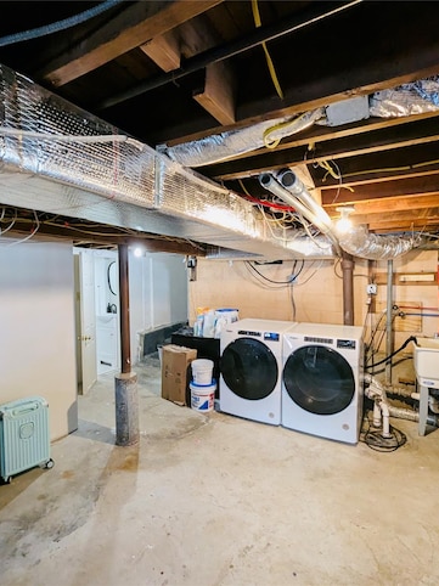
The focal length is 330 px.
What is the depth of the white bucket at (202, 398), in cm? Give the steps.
Opposite edges: (212, 379), (212, 411)
True size: about 35.1 cm
Size in pixels = 411 - 379 = 32 px
Depth = focal length * true size / size in pixels = 330 * 35.1 / 32 = 362.0 cm
